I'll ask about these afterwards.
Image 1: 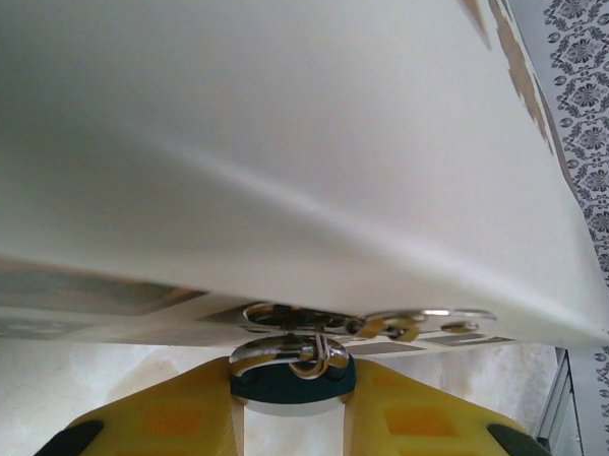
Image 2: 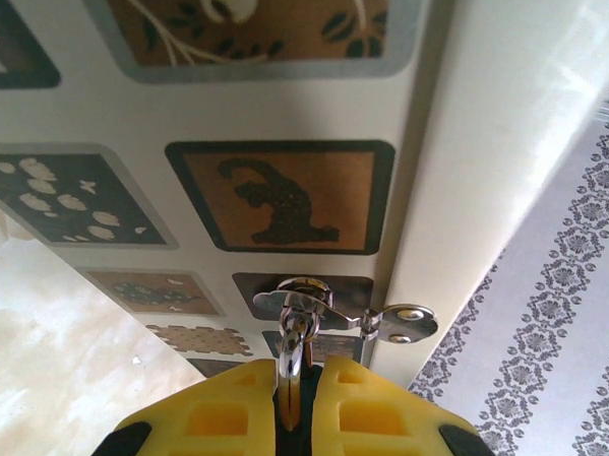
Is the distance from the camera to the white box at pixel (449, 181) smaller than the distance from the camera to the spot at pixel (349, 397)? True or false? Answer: true
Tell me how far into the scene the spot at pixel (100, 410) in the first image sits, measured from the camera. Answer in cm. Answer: about 7 centimeters
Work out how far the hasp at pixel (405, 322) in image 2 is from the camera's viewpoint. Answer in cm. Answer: about 8 centimeters
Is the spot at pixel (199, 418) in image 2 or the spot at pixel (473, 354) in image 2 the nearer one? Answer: the spot at pixel (199, 418) in image 2
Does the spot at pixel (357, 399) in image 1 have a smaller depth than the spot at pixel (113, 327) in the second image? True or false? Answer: true
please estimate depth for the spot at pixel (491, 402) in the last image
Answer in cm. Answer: about 67 centimeters
